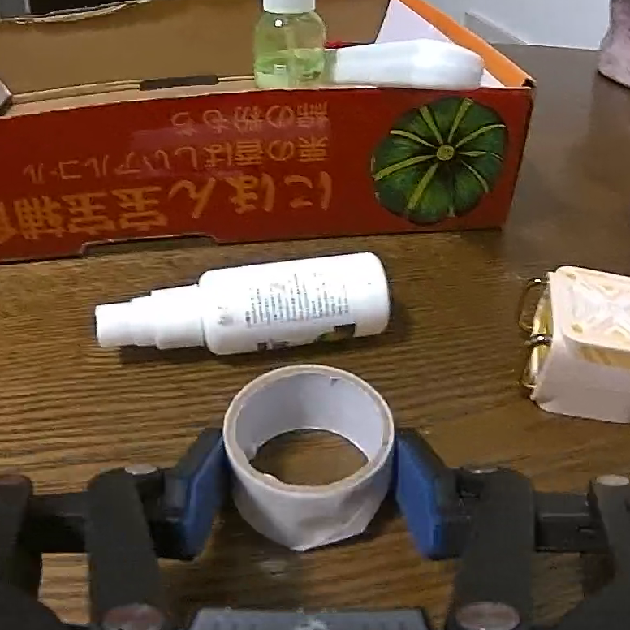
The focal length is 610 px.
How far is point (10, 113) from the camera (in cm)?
39.3
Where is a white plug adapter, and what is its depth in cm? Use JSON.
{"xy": [601, 354], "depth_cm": 16.5}
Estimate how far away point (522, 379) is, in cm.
19.1
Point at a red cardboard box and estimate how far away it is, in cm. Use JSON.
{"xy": [162, 192], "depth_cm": 23.3}
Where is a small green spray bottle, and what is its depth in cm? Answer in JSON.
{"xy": [288, 17], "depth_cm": 23.8}
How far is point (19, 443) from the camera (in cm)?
17.2
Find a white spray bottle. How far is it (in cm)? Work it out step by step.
Pixel: (248, 305)
Edge pixels: (95, 330), (388, 289)
Apparent span = √((388 - 95)² + (330 - 289)²) = 296 px
Real span ≈ 9.6 cm
Depth = focal length · real span / apparent span = 610 · 9.6 / 296 = 19.8 cm
